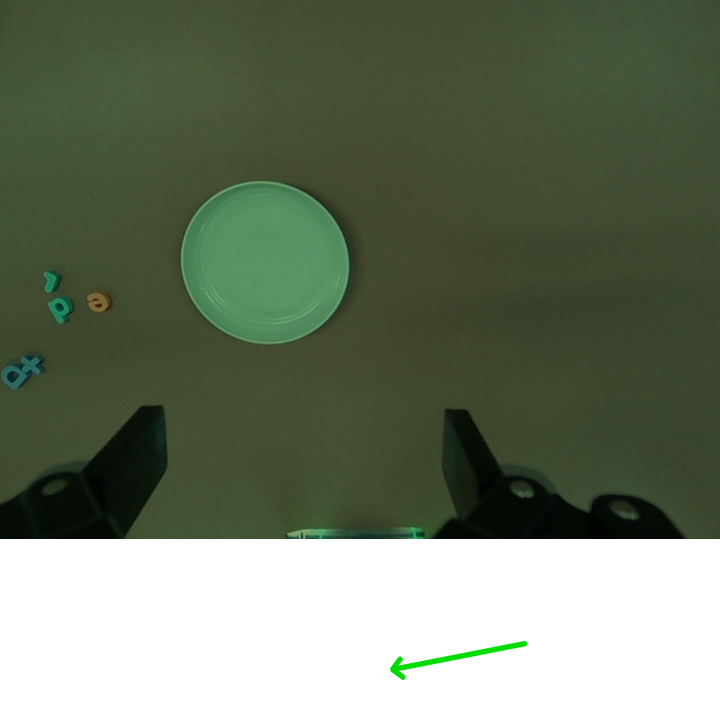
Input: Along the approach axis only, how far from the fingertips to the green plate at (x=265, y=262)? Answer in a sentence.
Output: The forward distance from the fingertips along the gripper's axis to the green plate at (x=265, y=262) is 41.7 centimetres.
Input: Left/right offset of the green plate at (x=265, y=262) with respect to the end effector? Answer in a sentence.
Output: Lining my fingers up with the green plate at (x=265, y=262) takes a sideways move of 7.6 centimetres to the left.
